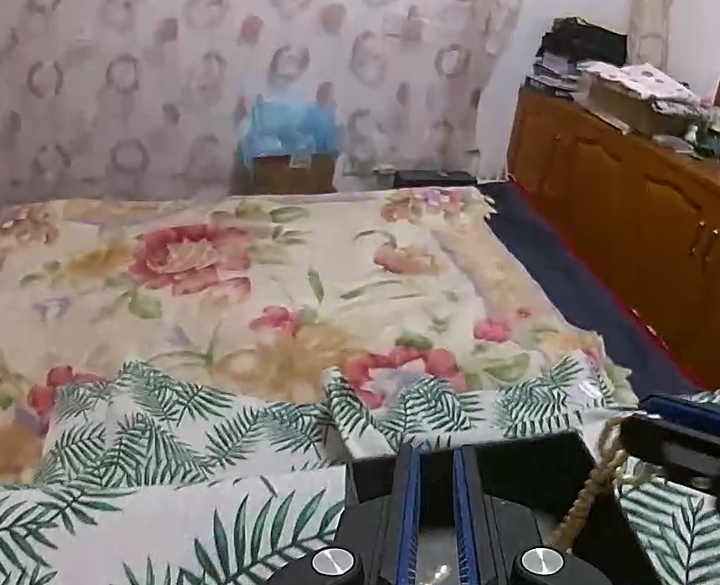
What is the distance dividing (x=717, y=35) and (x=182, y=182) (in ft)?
7.063

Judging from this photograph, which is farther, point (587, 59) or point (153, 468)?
point (587, 59)

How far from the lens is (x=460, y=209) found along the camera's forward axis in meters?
1.348

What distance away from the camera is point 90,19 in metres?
1.492

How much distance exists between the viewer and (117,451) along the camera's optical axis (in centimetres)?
53.5

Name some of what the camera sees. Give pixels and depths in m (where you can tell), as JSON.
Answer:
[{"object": "wooden cabinet", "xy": [716, 250], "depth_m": 1.208}, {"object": "black tray", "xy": [565, 459], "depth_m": 0.254}, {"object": "tan braided cord", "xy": [586, 501]}]

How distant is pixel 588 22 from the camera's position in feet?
6.211

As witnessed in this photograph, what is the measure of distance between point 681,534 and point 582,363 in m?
0.558

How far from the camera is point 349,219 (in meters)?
1.249

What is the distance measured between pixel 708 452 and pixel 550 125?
2.035 m

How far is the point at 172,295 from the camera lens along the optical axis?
0.942 m

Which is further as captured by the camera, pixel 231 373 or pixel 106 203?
pixel 106 203

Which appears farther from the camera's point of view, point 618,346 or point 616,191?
point 616,191

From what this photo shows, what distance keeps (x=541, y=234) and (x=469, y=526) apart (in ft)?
4.149

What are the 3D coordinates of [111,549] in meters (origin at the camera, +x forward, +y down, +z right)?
(0.235, 0.135, -0.142)

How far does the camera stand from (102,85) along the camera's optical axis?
5.354 ft

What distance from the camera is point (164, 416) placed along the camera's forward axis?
64.7 cm

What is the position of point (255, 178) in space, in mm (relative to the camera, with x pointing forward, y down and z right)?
(1791, -408, -380)
